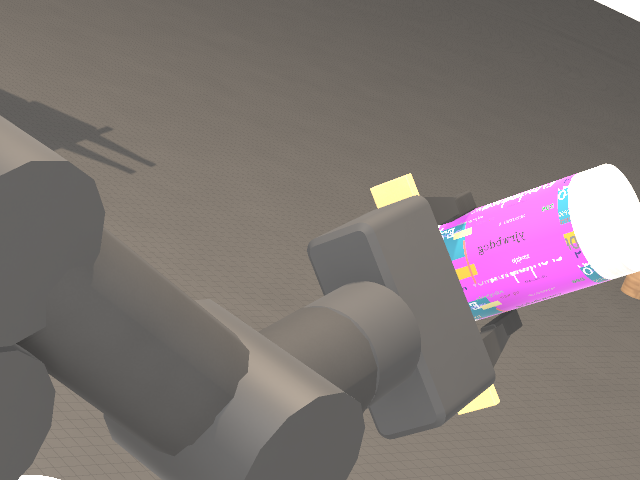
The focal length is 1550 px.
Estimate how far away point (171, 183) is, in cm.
145.2
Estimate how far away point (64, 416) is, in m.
0.94
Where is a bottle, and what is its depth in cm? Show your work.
Position in the image: (546, 241)
Edge pixels: (530, 190), (565, 293)
Size in pixels = sqrt((565 - 530)**2 + (293 - 190)**2) = 109 px
Actual size ~ 5.4 cm
Distance from the camera = focal length * actual size / size in pixels = 1550 * 5.4 / 109 = 76.8 cm
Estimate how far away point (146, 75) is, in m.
1.80
